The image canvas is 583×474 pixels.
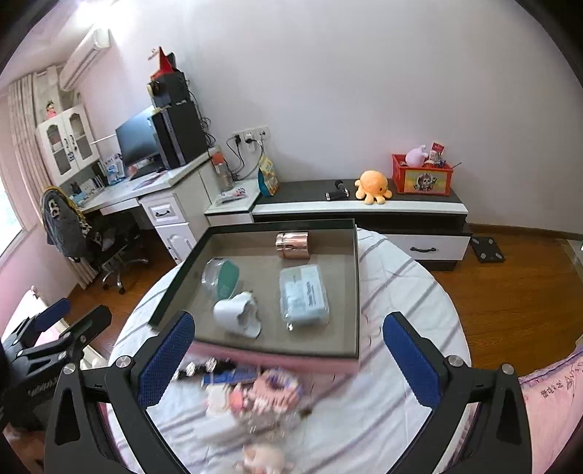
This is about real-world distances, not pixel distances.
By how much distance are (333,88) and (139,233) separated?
178.3 cm

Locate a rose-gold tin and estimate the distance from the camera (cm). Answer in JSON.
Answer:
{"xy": [292, 245], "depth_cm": 36.4}

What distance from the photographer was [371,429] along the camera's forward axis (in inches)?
6.21

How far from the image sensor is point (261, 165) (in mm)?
1238

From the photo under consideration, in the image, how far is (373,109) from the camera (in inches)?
41.71

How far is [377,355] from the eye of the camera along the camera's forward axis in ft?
0.75

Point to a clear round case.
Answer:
[219, 276]

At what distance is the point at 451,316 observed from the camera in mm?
239

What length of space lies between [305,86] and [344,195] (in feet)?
2.16

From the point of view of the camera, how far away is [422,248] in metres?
1.08

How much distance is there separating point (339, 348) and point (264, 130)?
130.8 centimetres

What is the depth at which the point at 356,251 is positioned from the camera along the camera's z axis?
313 millimetres

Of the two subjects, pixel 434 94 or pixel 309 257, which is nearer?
pixel 309 257

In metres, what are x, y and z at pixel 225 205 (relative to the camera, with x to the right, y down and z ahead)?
(-0.382, -0.184, 1.260)

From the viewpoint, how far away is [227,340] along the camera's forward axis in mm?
279

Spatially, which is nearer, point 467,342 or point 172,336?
point 172,336

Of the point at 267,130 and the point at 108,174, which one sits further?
the point at 108,174

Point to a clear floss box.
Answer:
(304, 296)

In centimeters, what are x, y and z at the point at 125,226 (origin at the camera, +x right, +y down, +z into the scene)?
(-136.3, -11.0, 149.5)

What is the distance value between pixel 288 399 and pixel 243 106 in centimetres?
141.5

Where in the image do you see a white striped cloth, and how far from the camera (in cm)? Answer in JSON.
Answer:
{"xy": [405, 292], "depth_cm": 28.9}
